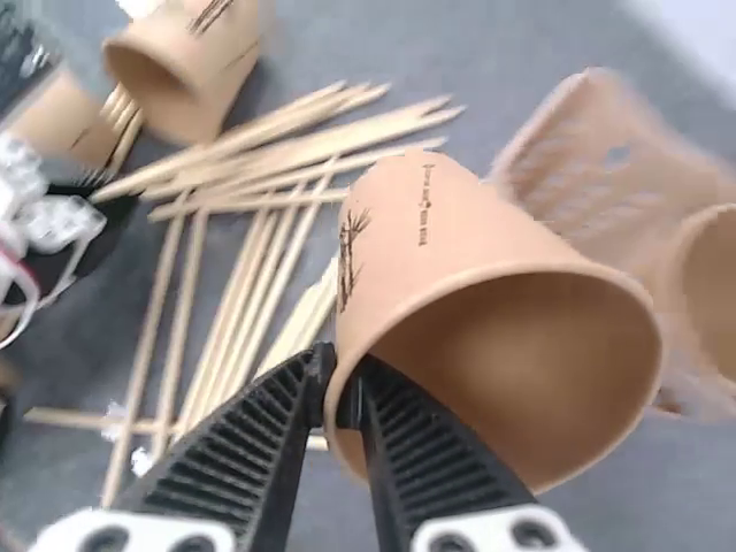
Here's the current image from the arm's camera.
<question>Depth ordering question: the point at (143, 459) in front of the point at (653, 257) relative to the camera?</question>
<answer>nope</answer>
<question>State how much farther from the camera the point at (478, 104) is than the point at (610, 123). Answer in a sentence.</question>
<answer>The range offset of the point at (478, 104) beyond the point at (610, 123) is 16.6cm.</answer>
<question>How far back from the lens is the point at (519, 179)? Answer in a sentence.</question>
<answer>The point at (519, 179) is at a depth of 27.9cm.</answer>
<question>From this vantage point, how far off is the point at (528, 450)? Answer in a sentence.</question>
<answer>The depth of the point at (528, 450) is 15.2cm.</answer>
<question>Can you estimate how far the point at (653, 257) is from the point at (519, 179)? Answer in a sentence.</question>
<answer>In the real scene, the point at (519, 179) and the point at (653, 257) are separated by 8.9cm, point to point.</answer>
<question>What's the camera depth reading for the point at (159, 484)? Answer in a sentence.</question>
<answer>The point at (159, 484) is at a depth of 8.4cm.</answer>
